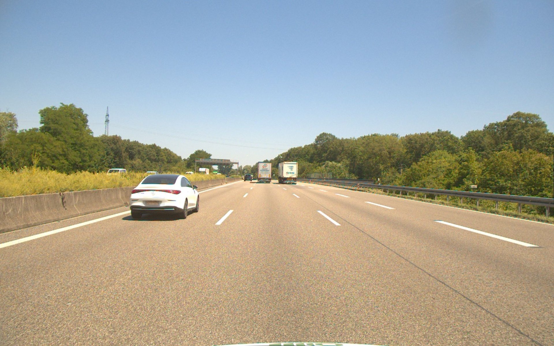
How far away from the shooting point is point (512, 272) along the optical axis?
7.54 metres

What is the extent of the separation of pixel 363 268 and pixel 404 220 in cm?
928

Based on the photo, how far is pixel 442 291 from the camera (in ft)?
20.5

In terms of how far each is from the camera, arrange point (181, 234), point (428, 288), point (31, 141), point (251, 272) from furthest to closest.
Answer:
1. point (31, 141)
2. point (181, 234)
3. point (251, 272)
4. point (428, 288)

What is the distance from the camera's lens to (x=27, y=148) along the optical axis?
6704cm

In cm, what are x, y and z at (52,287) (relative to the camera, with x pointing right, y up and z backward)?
(-310, -151, -632)

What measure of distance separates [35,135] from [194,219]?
63.0m

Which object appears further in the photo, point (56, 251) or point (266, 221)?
point (266, 221)

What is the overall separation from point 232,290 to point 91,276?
2333mm

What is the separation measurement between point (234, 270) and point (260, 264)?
0.62 meters

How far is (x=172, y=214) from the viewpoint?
13.6m

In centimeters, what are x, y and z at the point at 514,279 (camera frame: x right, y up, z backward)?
(352, -158, -704)

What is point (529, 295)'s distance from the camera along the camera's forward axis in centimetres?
607

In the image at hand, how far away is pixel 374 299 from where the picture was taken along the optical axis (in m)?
5.82

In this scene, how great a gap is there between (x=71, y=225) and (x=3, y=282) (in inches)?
289

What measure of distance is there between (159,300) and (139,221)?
9.94 meters

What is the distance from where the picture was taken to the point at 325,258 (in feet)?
28.6

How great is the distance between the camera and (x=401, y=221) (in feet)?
52.2

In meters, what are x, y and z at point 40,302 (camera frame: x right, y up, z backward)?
(-2.83, -1.48, -5.46)

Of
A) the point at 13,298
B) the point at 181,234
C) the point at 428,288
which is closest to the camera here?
the point at 13,298

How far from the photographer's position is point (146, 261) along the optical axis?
812 centimetres

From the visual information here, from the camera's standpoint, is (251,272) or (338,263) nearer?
(251,272)

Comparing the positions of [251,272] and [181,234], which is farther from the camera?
[181,234]
